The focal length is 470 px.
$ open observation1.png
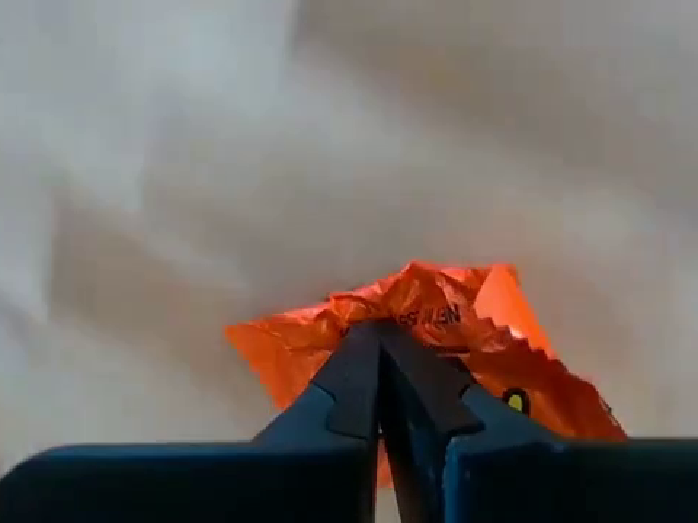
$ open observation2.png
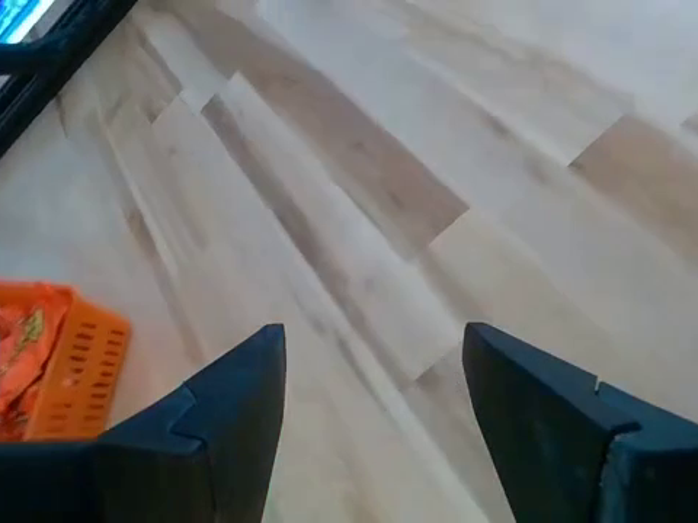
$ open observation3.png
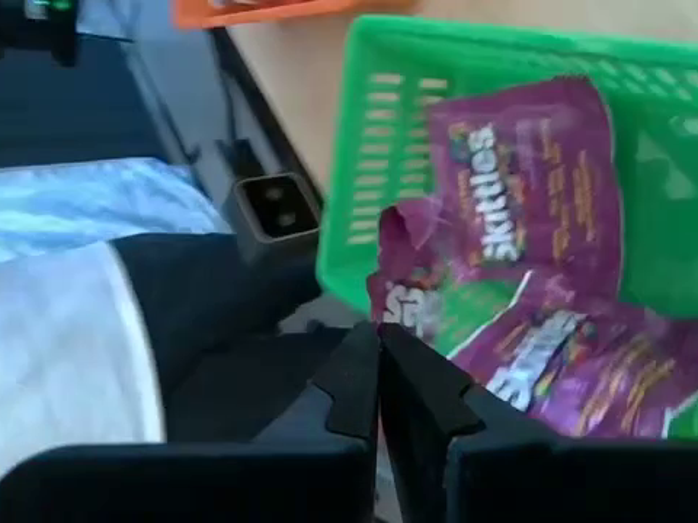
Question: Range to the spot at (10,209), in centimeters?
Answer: about 182.8 centimeters

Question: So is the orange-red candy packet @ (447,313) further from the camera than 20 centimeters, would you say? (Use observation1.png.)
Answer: no

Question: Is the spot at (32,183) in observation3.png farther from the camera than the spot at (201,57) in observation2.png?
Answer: yes

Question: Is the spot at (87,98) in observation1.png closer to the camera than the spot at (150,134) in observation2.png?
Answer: yes

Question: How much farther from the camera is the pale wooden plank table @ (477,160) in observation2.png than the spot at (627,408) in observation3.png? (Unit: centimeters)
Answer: 11.6 centimeters

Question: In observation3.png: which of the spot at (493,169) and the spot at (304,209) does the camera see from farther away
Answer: the spot at (304,209)

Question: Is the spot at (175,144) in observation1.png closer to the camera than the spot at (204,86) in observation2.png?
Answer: yes

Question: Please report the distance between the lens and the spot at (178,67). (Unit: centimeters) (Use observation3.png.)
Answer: about 218.6 centimeters

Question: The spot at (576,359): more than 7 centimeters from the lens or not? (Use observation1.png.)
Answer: yes

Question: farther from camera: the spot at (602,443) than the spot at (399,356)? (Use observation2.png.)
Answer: no

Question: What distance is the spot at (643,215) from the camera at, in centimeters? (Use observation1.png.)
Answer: about 9.0 centimeters

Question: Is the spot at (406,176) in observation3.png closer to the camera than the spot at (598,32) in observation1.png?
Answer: no

